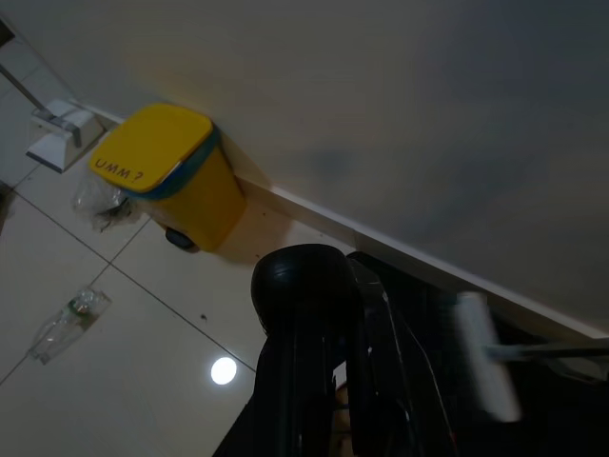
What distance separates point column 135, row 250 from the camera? Roughly 0.953 m from the viewpoint.
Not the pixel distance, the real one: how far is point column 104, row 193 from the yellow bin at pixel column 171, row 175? I'd say 0.371 m.
